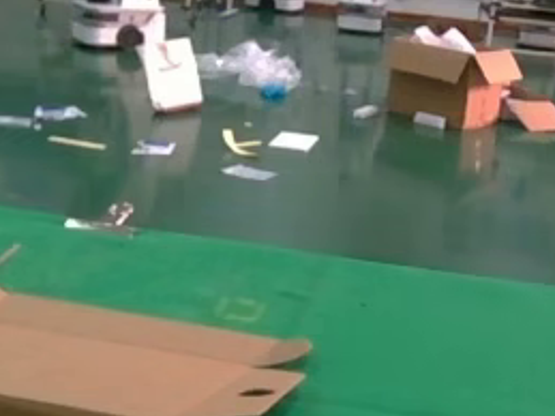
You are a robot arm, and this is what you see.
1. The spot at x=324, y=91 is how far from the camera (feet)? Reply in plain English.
The camera depth at the spot at x=324, y=91 is 16.8 ft.
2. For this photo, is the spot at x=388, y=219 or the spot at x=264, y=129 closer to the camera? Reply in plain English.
When the spot at x=388, y=219 and the spot at x=264, y=129 are compared by distance to the camera, the closer is the spot at x=388, y=219.
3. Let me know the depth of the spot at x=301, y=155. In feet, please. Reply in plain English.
Looking through the camera, the spot at x=301, y=155 is about 12.9 ft away.
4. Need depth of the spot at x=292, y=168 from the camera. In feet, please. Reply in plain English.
The camera depth at the spot at x=292, y=168 is 12.3 ft.
